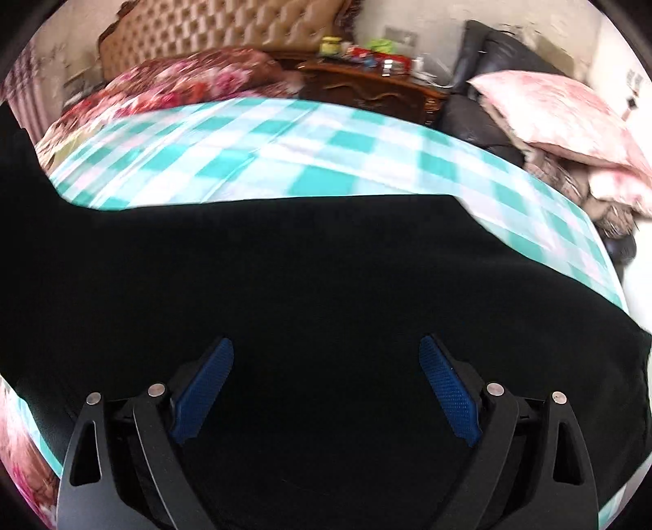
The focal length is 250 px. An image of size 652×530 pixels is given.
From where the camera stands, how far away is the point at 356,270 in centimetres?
15.3

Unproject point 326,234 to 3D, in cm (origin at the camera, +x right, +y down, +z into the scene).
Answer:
(-0.1, -2.3, 16.3)

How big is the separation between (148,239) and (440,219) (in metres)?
0.222

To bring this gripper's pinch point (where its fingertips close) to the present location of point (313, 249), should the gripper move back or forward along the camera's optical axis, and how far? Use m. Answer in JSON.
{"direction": "forward", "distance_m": 0.029}

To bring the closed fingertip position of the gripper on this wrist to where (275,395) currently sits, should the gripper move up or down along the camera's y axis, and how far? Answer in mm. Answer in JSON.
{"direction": "down", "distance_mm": 26}

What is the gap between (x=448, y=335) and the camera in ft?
0.434

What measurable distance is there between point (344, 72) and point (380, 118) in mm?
608

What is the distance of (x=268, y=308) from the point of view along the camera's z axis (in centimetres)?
13.8

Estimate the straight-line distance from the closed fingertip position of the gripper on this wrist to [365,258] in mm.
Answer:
57

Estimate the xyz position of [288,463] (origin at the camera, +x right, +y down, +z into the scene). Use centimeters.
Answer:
(-1.9, 9.2, 9.3)

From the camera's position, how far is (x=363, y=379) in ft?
0.389

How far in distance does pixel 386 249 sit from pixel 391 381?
8.3cm

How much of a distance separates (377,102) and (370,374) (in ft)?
3.240

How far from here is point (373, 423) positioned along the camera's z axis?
0.348 ft

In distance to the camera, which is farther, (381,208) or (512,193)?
(512,193)

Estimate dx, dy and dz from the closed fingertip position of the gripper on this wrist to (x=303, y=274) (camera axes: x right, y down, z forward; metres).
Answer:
(-0.016, -0.034, 0.021)

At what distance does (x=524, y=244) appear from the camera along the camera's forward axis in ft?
0.704

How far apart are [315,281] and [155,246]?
123 mm

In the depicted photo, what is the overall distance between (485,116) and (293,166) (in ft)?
2.310

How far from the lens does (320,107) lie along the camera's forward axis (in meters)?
0.371

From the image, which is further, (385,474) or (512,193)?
(512,193)

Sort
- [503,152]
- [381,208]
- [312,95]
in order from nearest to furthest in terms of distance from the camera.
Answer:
[381,208], [503,152], [312,95]

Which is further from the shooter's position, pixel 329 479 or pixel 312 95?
pixel 312 95

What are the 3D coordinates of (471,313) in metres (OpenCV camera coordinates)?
(0.090, 0.027, 0.138)

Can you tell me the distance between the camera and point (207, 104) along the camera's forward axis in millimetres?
414

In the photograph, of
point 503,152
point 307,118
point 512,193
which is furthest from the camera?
point 503,152

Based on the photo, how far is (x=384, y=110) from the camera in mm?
816
